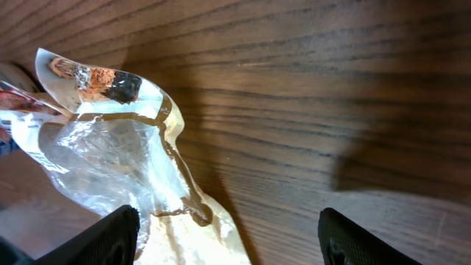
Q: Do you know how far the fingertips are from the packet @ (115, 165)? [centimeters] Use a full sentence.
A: The packet @ (115, 165) sits 7.6 centimeters from the gripper's fingertips.
